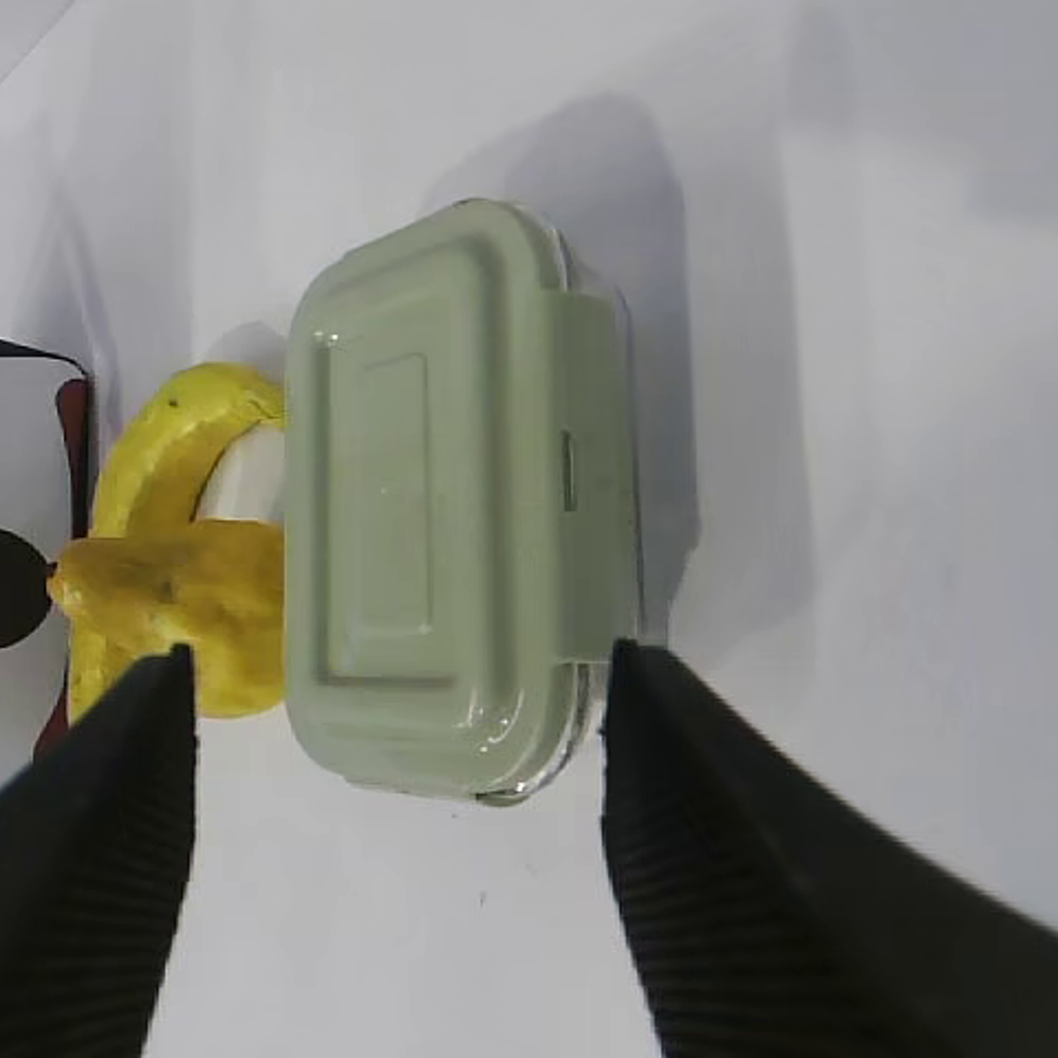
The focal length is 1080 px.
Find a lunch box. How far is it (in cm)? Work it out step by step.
Location: (446, 483)
Edge pixels: (455, 206), (466, 801)
Size in pixels = √((466 − 455)² + (801 − 206)²) = 595 px
True size ≈ 14.0 cm
Depth = focal length × true size ÷ size in pixels = 1080 × 14.0 ÷ 595 = 25.4 cm
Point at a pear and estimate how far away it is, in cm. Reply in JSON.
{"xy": [192, 596], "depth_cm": 33.8}
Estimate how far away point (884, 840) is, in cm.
8.1
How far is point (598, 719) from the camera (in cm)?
23.7
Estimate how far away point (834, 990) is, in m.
0.063
